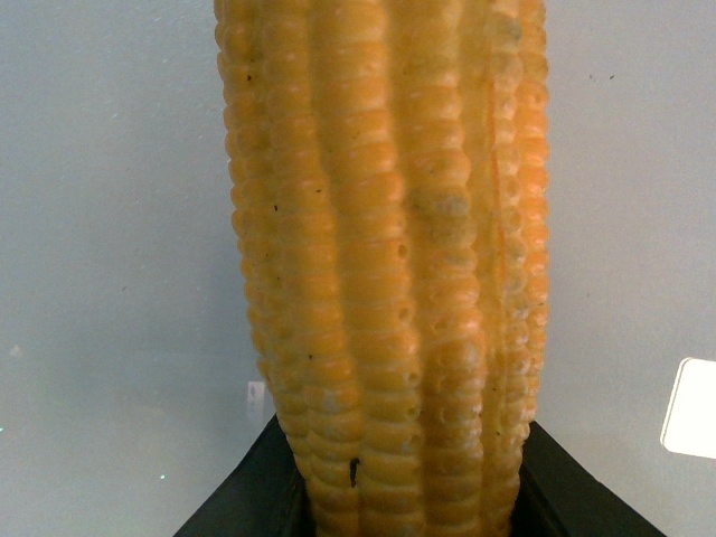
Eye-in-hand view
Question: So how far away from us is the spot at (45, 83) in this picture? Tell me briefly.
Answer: About 10.4 cm.

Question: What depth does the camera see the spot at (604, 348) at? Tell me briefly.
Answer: Around 11.0 cm.

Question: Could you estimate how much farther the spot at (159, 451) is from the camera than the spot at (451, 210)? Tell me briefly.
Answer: 6.1 cm, approximately.

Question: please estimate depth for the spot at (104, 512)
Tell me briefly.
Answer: 12.0 cm.

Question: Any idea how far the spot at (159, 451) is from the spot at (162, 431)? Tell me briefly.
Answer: roughly 0.6 cm

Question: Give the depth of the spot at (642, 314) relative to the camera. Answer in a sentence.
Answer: It's 10.9 cm away.

